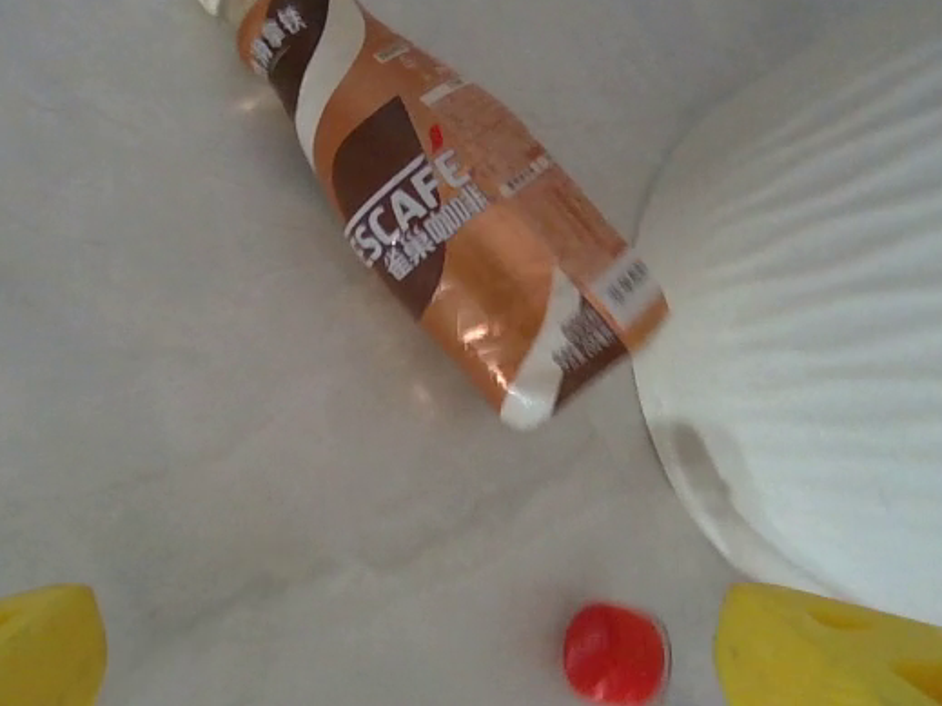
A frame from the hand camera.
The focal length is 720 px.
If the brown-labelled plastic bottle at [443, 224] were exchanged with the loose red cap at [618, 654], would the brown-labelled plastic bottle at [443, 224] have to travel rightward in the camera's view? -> yes
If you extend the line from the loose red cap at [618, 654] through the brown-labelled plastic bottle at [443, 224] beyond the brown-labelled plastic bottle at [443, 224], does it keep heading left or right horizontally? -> left
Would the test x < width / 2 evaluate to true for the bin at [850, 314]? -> no
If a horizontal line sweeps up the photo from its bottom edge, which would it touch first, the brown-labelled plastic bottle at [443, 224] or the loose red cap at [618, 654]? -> the loose red cap
